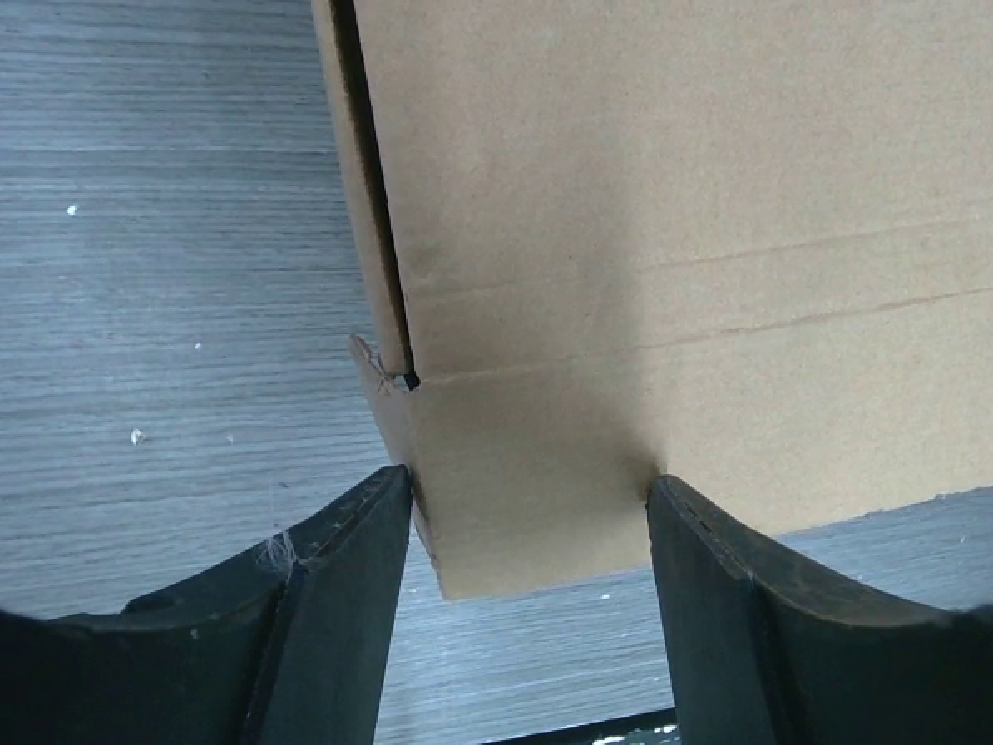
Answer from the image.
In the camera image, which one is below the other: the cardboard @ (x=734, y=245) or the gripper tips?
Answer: the gripper tips
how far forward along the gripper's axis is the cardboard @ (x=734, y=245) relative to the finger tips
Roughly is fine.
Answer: 3 cm
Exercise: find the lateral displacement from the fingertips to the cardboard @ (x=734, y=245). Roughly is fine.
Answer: right by 4 cm
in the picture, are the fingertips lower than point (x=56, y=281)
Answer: yes
